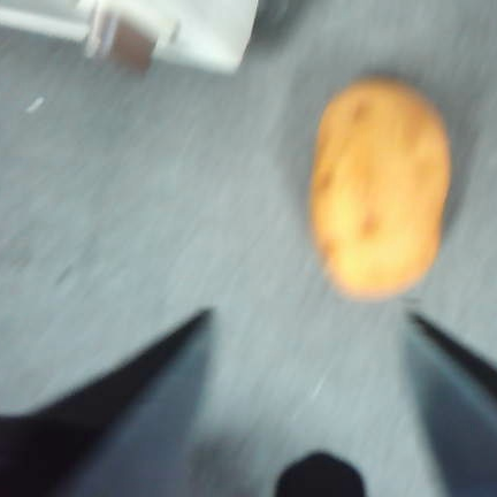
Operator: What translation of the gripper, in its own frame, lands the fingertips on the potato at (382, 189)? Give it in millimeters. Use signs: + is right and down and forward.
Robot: [+30, -5, +95]
